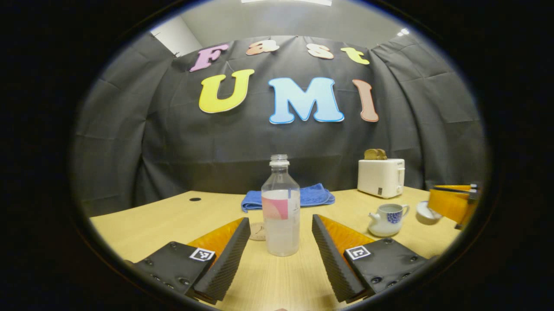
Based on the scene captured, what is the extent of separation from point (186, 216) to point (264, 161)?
0.443 m

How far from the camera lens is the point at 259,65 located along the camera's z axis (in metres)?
0.674

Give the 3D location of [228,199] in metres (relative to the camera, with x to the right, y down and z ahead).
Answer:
(-0.233, 0.222, 0.597)

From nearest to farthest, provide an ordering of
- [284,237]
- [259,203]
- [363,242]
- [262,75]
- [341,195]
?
[363,242] < [284,237] < [259,203] < [341,195] < [262,75]

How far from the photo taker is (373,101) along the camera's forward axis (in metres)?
0.643

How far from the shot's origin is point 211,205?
19.89 inches

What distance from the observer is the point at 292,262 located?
18.1 cm

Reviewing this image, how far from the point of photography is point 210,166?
0.668m

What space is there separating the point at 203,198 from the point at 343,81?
42.98 inches

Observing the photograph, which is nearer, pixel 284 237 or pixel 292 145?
pixel 284 237

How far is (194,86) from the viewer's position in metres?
0.681

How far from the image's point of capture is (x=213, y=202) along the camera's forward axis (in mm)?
550

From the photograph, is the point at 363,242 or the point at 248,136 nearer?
the point at 363,242

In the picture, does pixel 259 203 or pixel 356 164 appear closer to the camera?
pixel 259 203

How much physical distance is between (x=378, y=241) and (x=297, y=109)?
67.8cm

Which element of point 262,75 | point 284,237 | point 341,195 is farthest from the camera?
point 262,75

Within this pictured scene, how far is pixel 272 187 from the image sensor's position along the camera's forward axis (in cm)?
19.9

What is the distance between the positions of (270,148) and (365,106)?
24.66 inches

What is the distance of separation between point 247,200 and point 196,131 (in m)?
0.519

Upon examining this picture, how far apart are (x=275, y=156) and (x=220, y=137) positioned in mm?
550

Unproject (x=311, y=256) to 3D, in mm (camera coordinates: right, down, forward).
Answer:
(65, 213, 194)

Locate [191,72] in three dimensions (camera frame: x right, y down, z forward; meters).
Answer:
(-0.646, -0.727, 0.691)

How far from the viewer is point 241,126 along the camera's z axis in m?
0.661
